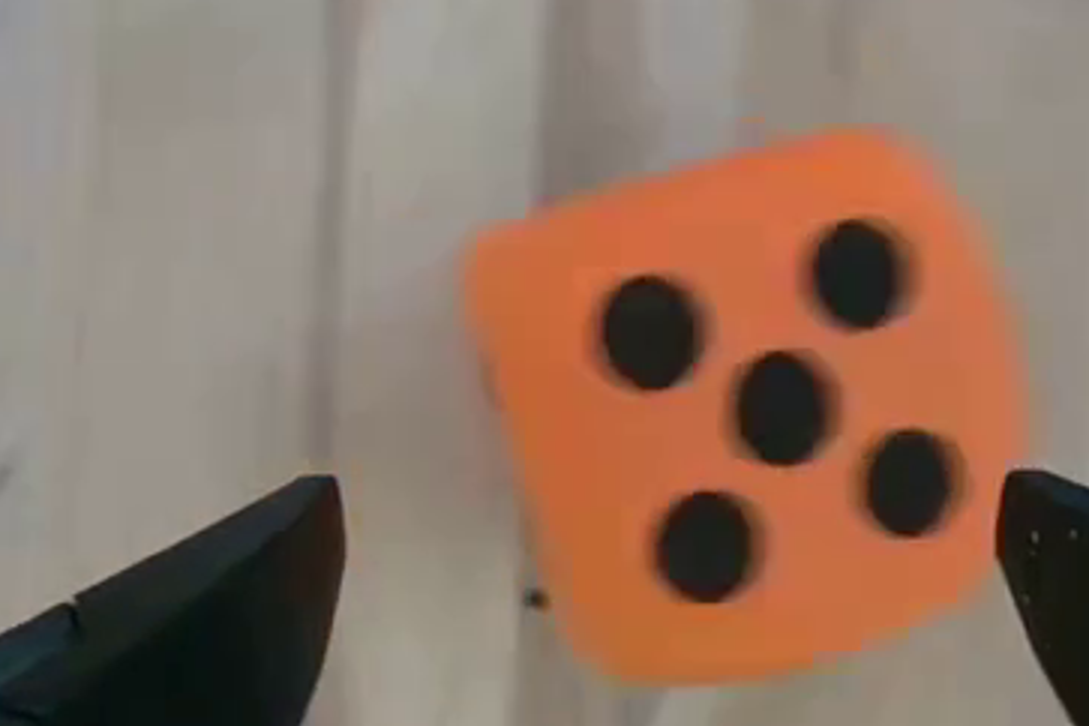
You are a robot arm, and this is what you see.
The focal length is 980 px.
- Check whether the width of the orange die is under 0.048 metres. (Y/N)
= N
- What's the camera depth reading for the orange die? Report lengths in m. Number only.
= 0.142
